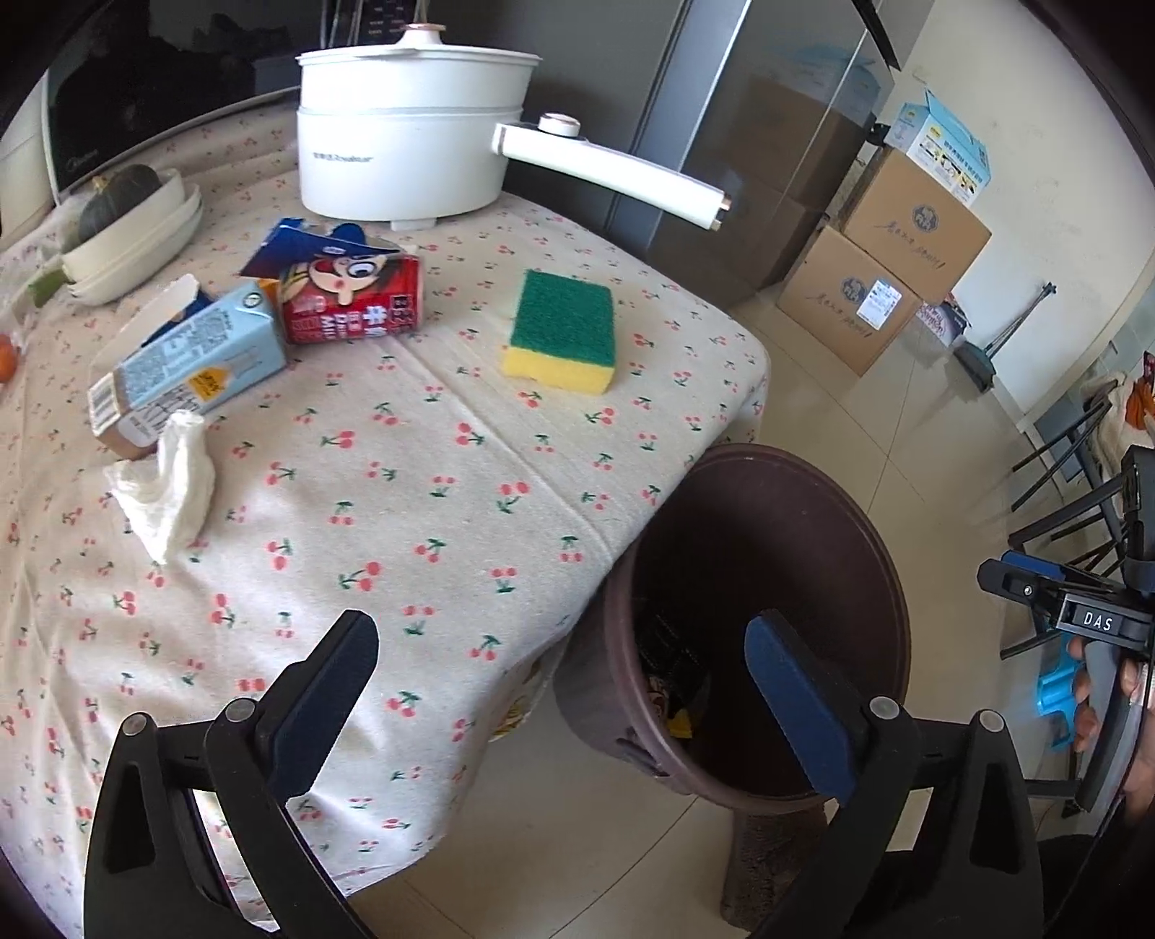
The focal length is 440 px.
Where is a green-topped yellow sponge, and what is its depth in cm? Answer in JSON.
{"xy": [564, 333], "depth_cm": 23.9}
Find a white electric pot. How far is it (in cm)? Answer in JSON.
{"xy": [411, 137], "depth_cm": 25.6}
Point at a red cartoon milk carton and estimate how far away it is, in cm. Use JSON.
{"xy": [346, 296], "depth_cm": 20.6}
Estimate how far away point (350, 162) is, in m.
0.261
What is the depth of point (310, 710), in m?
0.068
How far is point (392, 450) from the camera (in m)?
0.204
